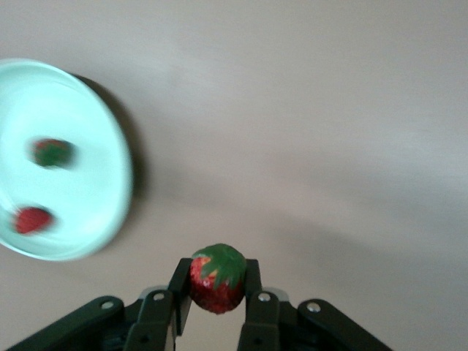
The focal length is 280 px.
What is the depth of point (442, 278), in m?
0.261
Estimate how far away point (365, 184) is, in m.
0.257
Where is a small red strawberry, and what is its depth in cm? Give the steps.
Position in the image: (30, 219)
Edge pixels: (33, 207), (33, 231)
Size in pixels = 231 - 207 = 24 px
Real size ≈ 2.6 cm
Distance = focal length · real size / size in pixels = 280 · 2.6 / 24 = 30.3 cm
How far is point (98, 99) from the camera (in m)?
0.256
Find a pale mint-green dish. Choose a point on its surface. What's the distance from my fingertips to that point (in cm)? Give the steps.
Where the fingertips would meet: pixel (218, 285), depth ≈ 16.4 cm
Pale mint-green dish: pixel (46, 102), depth ≈ 28.4 cm
Forward = object depth - fingertip depth = 28.4 - 16.4 = 12.0 cm
Right of the fingertips ≈ -18.1 cm
Down from the fingertips ≈ -13.9 cm
Straight-line distance = √(forward² + right² + down²) = √(12.0² + (-18.1)² + (-13.9)²) = 25.8 cm
